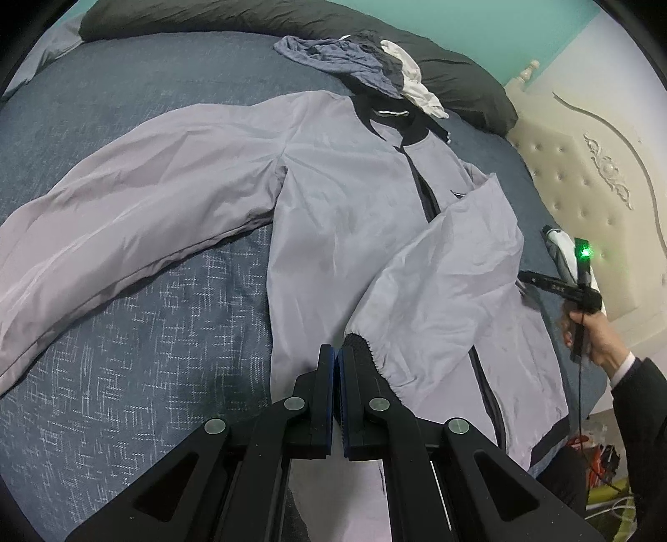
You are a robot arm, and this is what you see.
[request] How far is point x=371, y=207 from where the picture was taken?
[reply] 27.9 cm
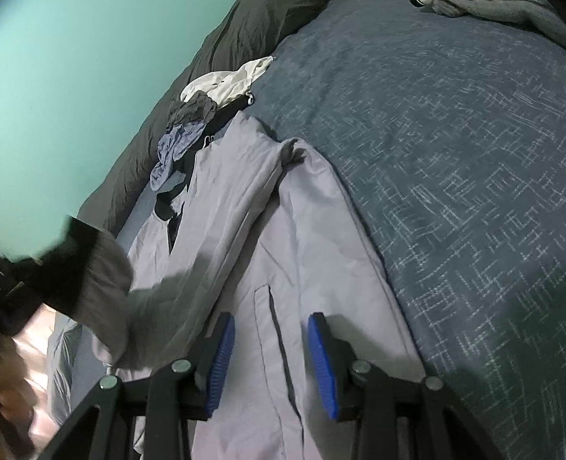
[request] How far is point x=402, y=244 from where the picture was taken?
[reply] 13.7 cm
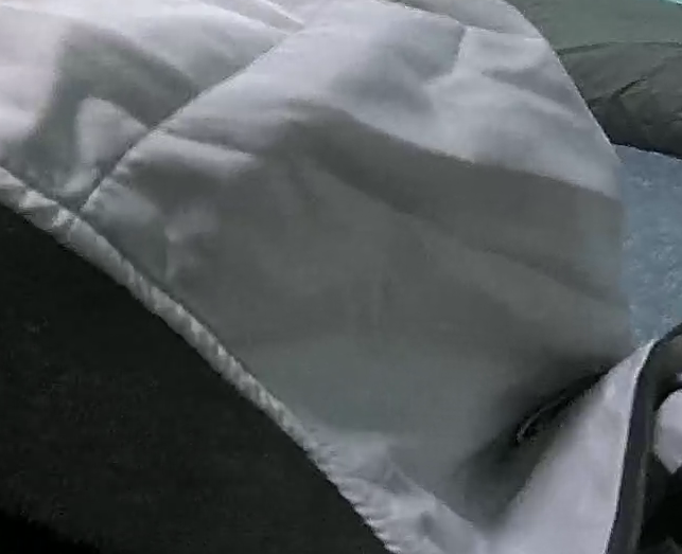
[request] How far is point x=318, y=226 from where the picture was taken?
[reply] 10.8 cm
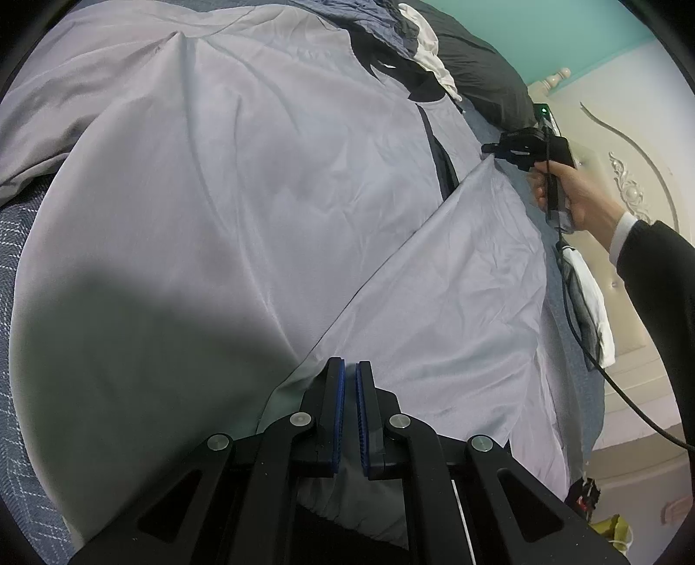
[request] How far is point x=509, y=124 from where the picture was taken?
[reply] 75.1 cm
